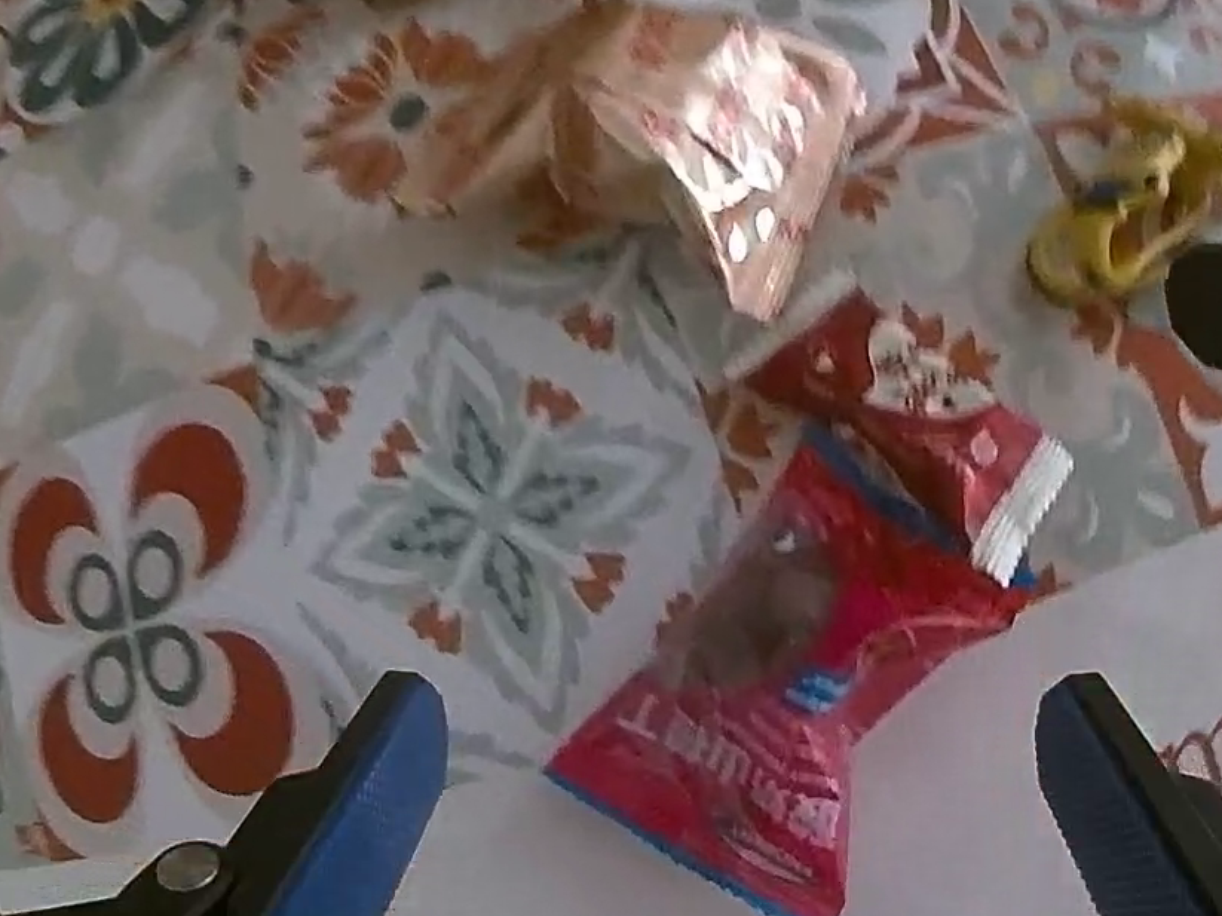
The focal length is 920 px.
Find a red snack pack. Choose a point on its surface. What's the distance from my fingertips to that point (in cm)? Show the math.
Where the fingertips would meet: pixel (739, 683), depth ~ 13.1 cm
Red snack pack: pixel (722, 751), depth ~ 14.6 cm
Ahead = object depth - fingertip depth = 14.6 - 13.1 = 1.5 cm
Right of the fingertips ~ -0.3 cm
Down from the fingertips ~ 1.6 cm
Total distance = sqrt(ahead**2 + right**2 + down**2) = sqrt(1.5**2 + (-0.3)**2 + 1.6**2) = 2.2 cm
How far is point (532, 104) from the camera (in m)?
0.16
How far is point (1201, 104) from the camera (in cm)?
20.2
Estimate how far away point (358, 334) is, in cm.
18.6
